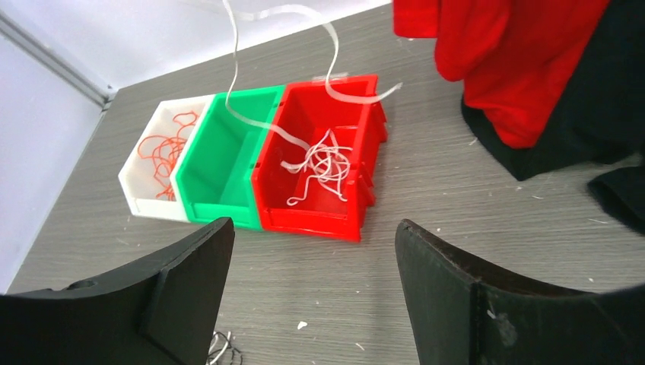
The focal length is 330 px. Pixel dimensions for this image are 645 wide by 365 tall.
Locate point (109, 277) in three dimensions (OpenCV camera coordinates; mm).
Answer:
(-52, 23, 82)

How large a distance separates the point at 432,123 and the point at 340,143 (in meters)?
0.118

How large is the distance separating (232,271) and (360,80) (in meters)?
0.275

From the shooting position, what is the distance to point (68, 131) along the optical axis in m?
0.790

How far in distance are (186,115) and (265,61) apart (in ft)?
0.626

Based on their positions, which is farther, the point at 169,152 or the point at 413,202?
the point at 169,152

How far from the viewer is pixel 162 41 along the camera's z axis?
0.699 metres

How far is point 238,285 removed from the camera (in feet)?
1.294

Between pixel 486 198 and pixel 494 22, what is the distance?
0.168m

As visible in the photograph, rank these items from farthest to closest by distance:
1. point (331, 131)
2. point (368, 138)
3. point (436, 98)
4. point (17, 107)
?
point (17, 107)
point (331, 131)
point (436, 98)
point (368, 138)

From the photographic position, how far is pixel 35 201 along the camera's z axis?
2.341 feet

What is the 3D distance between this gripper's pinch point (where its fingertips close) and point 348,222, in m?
0.180

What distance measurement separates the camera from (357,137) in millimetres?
332

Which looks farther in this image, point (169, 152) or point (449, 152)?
point (169, 152)

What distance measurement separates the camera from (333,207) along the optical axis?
0.391 metres

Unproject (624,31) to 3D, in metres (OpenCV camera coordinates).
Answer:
(0.180, -0.091, 0.192)

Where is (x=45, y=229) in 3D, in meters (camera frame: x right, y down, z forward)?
(-0.530, 0.083, 0.631)

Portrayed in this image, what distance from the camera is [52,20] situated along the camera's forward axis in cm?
68.6

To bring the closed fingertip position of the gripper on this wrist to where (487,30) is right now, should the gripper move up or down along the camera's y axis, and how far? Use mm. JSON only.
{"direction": "up", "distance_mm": 131}

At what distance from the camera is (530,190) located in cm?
31.6

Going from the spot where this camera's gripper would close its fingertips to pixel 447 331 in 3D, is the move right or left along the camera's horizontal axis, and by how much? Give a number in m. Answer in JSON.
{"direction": "right", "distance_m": 0.039}

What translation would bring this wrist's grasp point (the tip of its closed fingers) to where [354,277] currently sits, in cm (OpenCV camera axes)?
(4.0, 7.7, 19.4)

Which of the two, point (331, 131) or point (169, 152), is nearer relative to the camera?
point (331, 131)

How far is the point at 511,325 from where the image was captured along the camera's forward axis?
0.200 ft

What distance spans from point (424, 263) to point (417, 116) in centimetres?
33.6

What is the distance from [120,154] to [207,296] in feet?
2.145

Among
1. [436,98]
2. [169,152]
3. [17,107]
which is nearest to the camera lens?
[436,98]
